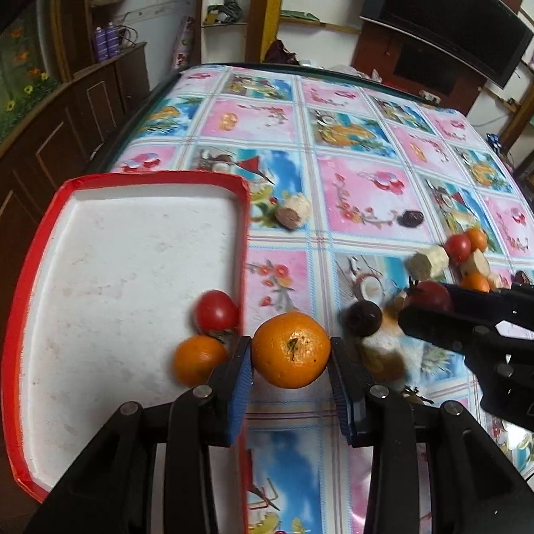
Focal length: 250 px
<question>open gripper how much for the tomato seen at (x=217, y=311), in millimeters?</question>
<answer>That'd be about 30 mm.</answer>
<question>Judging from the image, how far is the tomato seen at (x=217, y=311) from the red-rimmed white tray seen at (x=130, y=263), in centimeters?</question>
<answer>They're about 9.5 cm apart.</answer>
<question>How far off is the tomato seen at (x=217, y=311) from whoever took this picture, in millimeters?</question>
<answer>Around 151 mm.</answer>
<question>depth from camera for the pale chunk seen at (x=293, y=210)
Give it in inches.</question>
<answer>I'd estimate 8.1 in.</answer>
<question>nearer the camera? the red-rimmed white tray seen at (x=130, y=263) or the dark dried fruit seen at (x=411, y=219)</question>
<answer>The red-rimmed white tray sits closer.</answer>
